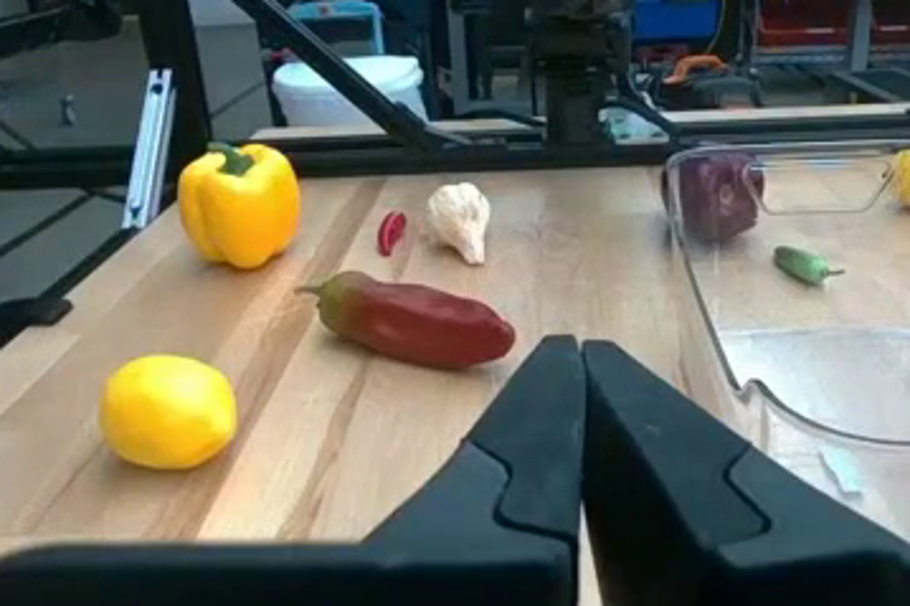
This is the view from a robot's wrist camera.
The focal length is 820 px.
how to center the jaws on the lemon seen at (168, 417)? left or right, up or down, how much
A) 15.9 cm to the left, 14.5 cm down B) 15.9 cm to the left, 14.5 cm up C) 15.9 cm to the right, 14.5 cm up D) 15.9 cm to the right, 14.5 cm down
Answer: A) 15.9 cm to the left, 14.5 cm down
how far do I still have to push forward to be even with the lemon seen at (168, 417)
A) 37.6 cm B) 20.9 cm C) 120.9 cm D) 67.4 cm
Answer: B) 20.9 cm
